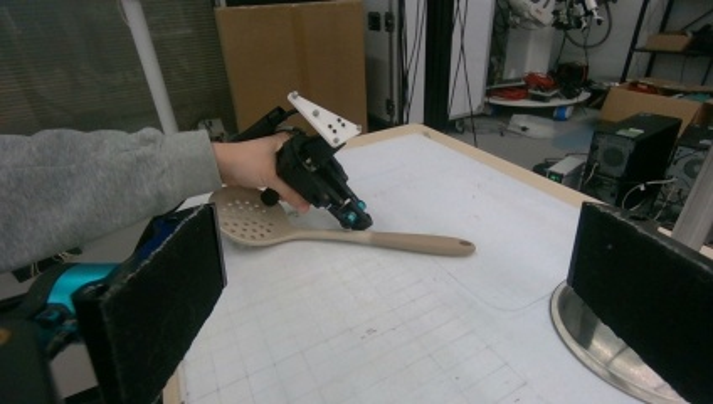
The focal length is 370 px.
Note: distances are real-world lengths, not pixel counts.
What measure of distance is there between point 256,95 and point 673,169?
1.888 metres

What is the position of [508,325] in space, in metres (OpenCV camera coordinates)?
(0.137, 0.109, 0.323)

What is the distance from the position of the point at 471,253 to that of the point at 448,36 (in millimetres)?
1243

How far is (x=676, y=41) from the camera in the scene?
2611 millimetres

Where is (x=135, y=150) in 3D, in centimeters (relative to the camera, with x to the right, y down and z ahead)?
(-22.1, -5.3, 36.5)

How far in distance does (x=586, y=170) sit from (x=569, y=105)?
4.635 feet

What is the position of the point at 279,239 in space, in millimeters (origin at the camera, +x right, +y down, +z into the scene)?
(-93, 46, 453)

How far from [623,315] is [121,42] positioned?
273.7cm

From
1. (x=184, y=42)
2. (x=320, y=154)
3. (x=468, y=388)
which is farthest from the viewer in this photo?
(x=184, y=42)

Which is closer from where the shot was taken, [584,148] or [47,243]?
[47,243]

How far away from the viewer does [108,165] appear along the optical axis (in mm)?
347

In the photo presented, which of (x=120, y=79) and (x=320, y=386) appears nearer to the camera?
(x=320, y=386)

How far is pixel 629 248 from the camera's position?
73 mm

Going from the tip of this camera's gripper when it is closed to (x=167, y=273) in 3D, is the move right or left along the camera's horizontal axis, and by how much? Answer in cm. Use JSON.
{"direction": "left", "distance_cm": 4.4}

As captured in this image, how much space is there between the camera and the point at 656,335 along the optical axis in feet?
0.226

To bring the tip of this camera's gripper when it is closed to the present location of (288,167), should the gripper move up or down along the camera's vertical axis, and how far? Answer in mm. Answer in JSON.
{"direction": "up", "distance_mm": 48}

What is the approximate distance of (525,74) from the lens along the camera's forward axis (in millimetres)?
3005

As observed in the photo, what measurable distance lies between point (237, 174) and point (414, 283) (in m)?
0.234

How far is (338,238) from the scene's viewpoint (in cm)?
45.0

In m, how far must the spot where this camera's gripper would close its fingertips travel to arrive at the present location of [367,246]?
0.335

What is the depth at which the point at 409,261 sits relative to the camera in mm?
413

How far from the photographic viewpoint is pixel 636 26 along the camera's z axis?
272.2cm

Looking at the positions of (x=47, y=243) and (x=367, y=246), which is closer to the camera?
(x=47, y=243)

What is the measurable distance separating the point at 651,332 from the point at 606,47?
3.745 meters

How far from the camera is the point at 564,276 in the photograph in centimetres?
37.3

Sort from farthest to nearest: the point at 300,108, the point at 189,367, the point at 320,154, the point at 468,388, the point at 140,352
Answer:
the point at 320,154 > the point at 300,108 > the point at 189,367 > the point at 468,388 > the point at 140,352

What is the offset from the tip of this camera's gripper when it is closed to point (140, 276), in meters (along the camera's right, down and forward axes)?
(-0.045, 0.004, -0.051)
